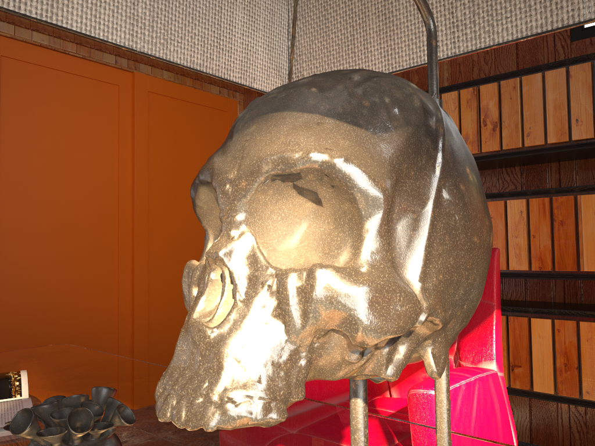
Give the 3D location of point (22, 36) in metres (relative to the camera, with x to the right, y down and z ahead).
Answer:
(-1.43, -0.97, 2.68)

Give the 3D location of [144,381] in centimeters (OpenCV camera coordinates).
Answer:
(-38, 40, 128)

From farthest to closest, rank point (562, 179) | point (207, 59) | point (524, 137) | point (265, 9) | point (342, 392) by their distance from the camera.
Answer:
1. point (562, 179)
2. point (524, 137)
3. point (342, 392)
4. point (265, 9)
5. point (207, 59)

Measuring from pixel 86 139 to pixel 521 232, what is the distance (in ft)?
7.76

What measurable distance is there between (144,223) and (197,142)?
0.71m

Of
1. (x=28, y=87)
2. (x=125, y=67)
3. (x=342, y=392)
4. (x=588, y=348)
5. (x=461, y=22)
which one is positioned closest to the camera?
(x=461, y=22)

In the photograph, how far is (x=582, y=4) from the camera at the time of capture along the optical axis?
12.2 inches

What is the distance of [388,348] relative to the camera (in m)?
0.20

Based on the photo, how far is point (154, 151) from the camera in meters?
3.28

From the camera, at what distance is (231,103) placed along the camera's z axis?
3789 millimetres

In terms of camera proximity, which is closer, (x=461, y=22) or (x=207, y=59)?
(x=461, y=22)

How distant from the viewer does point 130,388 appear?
1.22 meters

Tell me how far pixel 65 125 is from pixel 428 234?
3039mm

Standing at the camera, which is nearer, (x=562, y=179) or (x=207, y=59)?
(x=207, y=59)

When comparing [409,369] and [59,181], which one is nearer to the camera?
[409,369]

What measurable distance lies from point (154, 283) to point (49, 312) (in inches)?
25.5

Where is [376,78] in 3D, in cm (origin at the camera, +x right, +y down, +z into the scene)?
(3, -6, 22)

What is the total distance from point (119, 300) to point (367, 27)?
2.95 m

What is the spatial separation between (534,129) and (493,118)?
19 centimetres

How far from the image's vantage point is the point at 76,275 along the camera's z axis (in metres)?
2.89

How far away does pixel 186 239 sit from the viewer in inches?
135

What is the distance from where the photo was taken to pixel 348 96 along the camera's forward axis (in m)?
0.21

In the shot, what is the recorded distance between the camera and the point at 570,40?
2.44 meters
